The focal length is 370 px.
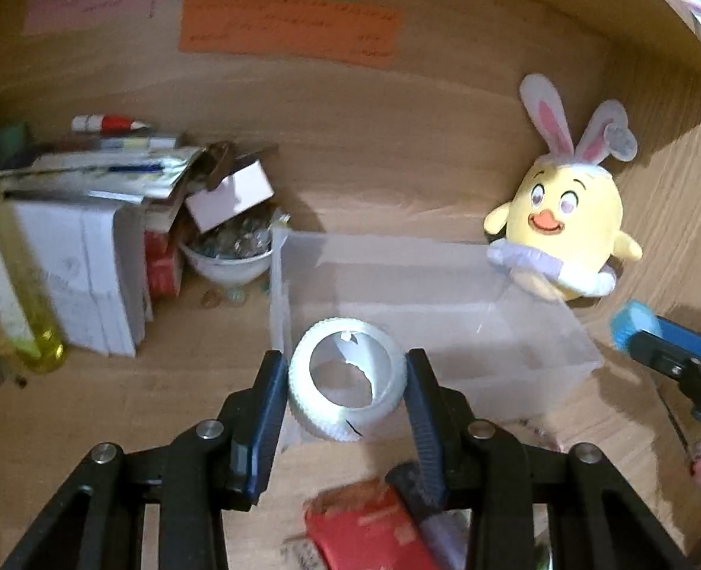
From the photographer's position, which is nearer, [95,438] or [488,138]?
[95,438]

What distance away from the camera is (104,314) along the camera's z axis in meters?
0.23

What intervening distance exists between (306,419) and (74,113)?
36.3 centimetres

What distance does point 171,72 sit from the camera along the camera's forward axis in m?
0.27

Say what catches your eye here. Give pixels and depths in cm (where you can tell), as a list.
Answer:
- bowl (227, 266): 29.9 cm
- yellow bunny-eared chick plush (563, 229): 35.3 cm
- clear plastic bin (542, 353)
- red packet (388, 556): 16.0 cm
- white tape roll (326, 410): 10.4 cm

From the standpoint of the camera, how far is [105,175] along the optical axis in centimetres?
20.9

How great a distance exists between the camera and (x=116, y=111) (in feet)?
0.89

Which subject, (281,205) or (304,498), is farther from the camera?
(281,205)

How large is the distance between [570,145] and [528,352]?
26.0 centimetres

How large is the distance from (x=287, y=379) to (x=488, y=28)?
0.40 m

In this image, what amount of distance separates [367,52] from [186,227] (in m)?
0.24

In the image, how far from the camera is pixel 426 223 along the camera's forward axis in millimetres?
460

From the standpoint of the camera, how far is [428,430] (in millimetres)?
81

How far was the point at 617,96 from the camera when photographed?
0.35 metres

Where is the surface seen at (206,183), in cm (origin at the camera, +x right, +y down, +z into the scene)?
(-11.2, -7.8, 26.2)

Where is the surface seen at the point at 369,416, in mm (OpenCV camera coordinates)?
(6, 40, 105)

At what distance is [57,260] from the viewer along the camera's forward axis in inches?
7.61
